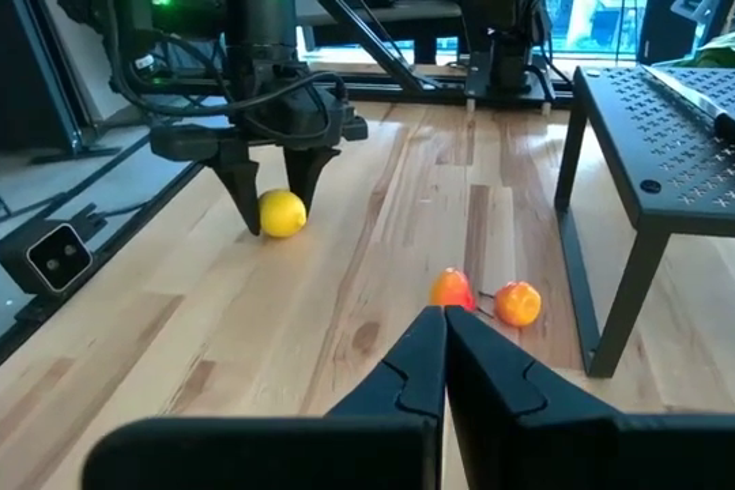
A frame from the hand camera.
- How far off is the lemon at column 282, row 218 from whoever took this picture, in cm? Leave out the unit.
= 39.2
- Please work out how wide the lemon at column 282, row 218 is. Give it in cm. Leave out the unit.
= 3.9
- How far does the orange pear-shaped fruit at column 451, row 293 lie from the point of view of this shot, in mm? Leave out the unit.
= 323
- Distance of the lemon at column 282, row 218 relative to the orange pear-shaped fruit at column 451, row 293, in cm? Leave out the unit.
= 16.9
